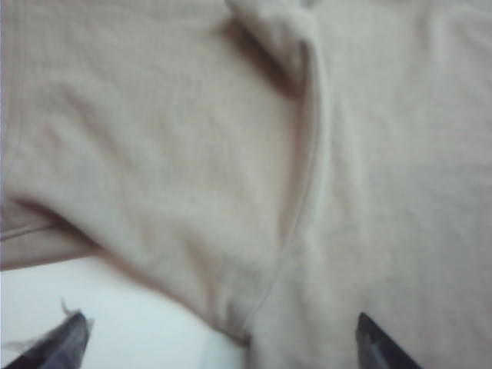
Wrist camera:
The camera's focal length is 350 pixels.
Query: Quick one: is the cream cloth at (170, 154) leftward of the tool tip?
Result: Yep
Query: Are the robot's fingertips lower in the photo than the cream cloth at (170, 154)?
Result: Yep
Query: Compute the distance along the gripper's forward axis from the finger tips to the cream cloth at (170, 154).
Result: About 130 mm
